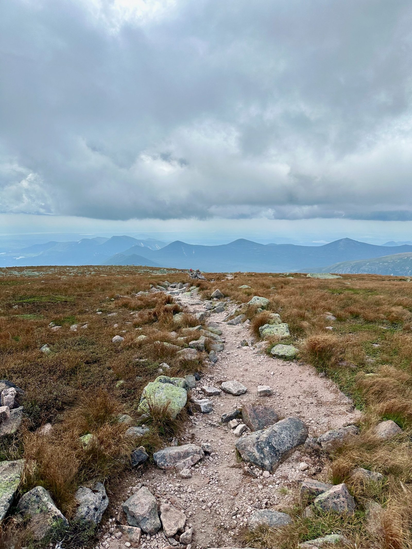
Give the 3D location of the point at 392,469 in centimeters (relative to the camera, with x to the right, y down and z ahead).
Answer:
(295, 309, 410)

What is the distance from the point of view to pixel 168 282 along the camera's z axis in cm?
3011

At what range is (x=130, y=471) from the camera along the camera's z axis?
4953 millimetres

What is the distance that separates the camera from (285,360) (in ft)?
31.0

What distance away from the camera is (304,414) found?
21.5ft

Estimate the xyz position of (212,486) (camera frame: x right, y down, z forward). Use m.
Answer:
(0.12, 3.94, 4.81)

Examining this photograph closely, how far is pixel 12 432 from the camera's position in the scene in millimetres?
5258

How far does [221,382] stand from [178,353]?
2.00 meters

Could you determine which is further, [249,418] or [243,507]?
[249,418]

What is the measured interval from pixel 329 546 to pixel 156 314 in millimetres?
12573

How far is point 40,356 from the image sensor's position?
896cm

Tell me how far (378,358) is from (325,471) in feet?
17.0

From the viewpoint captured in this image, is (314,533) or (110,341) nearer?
(314,533)

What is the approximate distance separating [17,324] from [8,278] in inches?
947

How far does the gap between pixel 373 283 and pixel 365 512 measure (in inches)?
1096

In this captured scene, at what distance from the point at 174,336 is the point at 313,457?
7.53 metres

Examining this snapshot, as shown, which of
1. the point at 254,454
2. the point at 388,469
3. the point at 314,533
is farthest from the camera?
the point at 254,454

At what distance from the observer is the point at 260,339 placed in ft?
37.7

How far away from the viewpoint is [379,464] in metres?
4.18

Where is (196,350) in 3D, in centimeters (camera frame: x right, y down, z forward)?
(-37, 299, 1020)

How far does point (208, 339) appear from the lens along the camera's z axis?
11219mm

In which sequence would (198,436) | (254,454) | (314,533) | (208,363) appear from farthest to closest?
(208,363) → (198,436) → (254,454) → (314,533)
